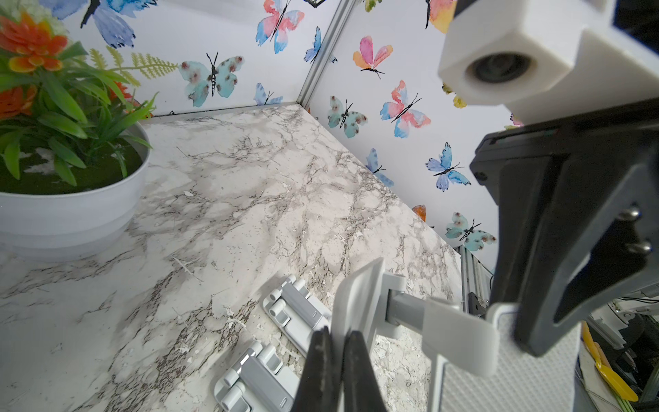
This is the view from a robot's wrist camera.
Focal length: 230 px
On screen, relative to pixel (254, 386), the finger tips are higher.
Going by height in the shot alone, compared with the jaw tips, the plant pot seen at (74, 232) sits higher.
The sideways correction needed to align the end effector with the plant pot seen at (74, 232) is 21.8 centimetres left.
